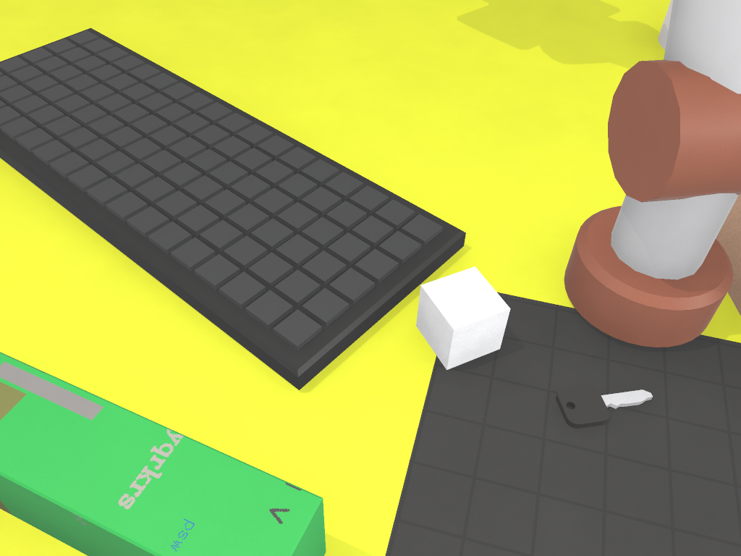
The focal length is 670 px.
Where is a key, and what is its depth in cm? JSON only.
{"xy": [594, 404], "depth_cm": 30.1}
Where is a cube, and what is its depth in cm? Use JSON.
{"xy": [462, 317], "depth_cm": 29.9}
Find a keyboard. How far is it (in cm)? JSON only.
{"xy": [216, 201], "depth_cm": 37.3}
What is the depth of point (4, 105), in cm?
43.8
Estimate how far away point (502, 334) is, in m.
0.317
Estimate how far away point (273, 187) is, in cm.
38.3
